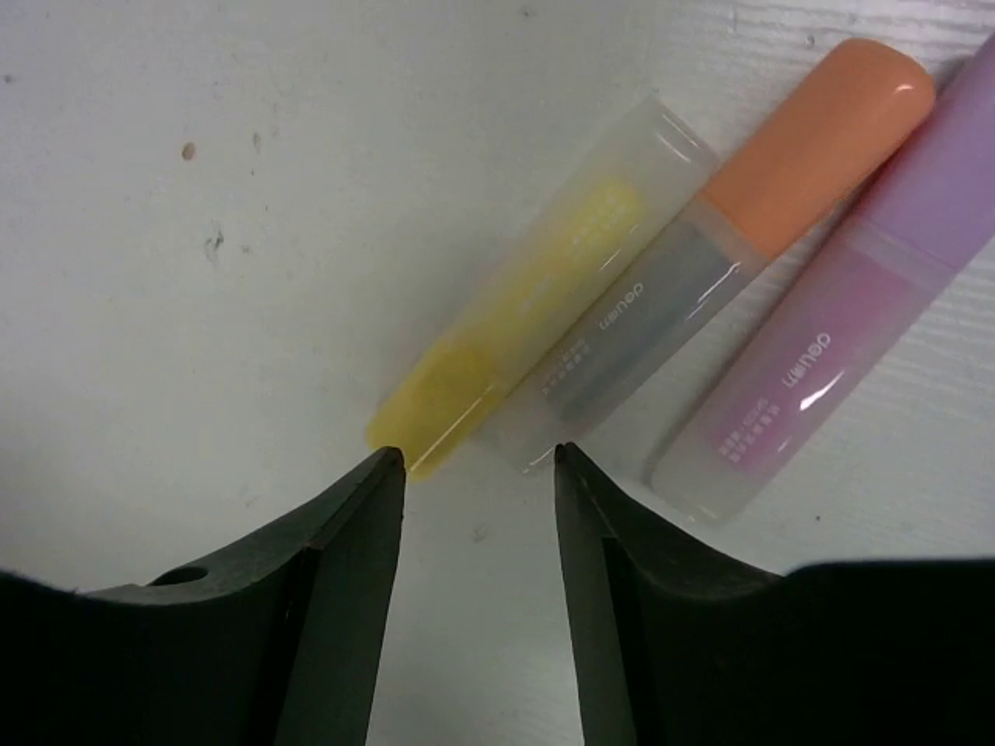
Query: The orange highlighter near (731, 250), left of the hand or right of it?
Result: Right.
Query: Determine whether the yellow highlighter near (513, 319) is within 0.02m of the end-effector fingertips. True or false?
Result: False.
